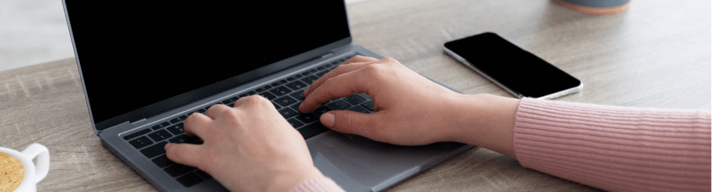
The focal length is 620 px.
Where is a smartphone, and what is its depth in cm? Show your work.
Pixel: (512, 67)
Opposite edges: (447, 42), (576, 91)
Apparent size = sqrt((576 - 447)**2 + (91 - 42)**2) = 138 px
Actual size ~ 15.0 cm
Depth = focal length * actual size / apparent size = 620 * 15.0 / 138 = 67.4 cm
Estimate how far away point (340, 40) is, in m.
0.692
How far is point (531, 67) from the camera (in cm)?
67.1
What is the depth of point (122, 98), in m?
0.541
